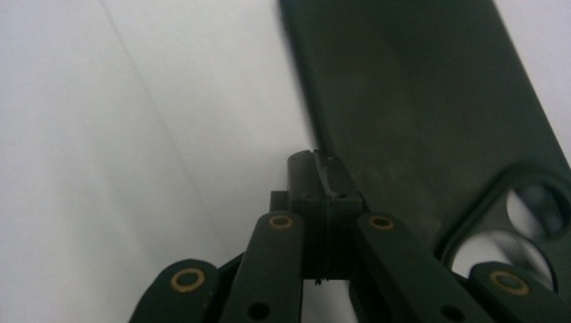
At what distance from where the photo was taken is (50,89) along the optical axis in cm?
13.2

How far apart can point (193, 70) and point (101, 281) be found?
0.09 m

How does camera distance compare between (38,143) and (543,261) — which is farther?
(38,143)

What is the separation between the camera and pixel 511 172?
0.309ft

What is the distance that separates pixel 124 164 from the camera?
0.401ft

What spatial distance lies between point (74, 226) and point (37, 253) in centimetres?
1.9

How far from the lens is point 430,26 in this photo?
10.4 cm

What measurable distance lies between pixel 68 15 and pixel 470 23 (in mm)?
174

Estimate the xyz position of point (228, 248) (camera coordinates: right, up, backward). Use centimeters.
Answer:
(-2.1, -3.3, -11.2)

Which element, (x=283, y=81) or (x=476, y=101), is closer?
(x=476, y=101)

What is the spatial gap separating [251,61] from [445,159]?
0.277 feet

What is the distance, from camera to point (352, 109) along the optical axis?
3.96 inches

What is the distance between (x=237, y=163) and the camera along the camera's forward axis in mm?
117

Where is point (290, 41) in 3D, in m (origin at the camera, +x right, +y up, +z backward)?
(0.003, 0.051, -0.123)

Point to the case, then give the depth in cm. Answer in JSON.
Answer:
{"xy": [418, 101], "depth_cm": 10.1}

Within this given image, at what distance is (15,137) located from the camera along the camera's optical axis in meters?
0.13

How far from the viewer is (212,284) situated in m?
0.06
